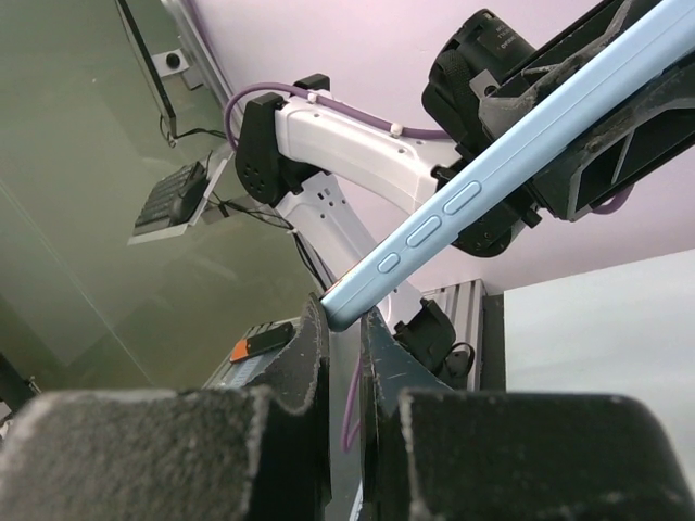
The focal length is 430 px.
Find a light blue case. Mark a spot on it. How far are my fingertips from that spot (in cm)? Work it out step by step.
Where the fingertips would meet: pixel (349, 311), depth ≈ 14.9 cm
Light blue case: pixel (662, 37), depth ≈ 10.2 cm
Ahead = object depth - fingertip depth = 10.2 - 14.9 = -4.7 cm
Right of the fingertips ≈ 7.7 cm
Down from the fingertips ≈ -7.2 cm
Total distance = √(ahead² + right² + down²) = √((-4.7)² + 7.7² + (-7.2)²) = 11.5 cm
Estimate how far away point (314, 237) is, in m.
0.467
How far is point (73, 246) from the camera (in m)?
1.183
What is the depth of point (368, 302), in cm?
13.8
